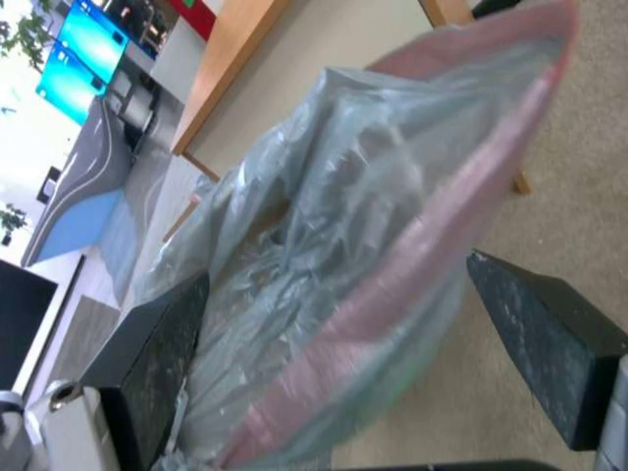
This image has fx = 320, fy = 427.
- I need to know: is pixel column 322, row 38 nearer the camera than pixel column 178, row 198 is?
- Yes.
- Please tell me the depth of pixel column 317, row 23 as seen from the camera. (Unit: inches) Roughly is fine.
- The distance between the camera and pixel column 317, row 23 comes out to 15 inches.
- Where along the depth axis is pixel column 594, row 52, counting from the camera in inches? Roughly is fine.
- The picture puts pixel column 594, row 52 at a depth of 21 inches.
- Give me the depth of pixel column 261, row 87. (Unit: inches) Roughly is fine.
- The estimated depth of pixel column 261, row 87 from the camera is 18 inches.
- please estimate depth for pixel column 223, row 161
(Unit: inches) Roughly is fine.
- The camera is separated from pixel column 223, row 161 by 22 inches.
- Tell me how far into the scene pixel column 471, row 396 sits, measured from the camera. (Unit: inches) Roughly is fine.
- Measured from the camera, pixel column 471, row 396 is 19 inches away.
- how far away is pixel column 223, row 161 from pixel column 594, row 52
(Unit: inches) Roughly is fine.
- The 3D distance between pixel column 594, row 52 and pixel column 223, row 161 comes to 26 inches.
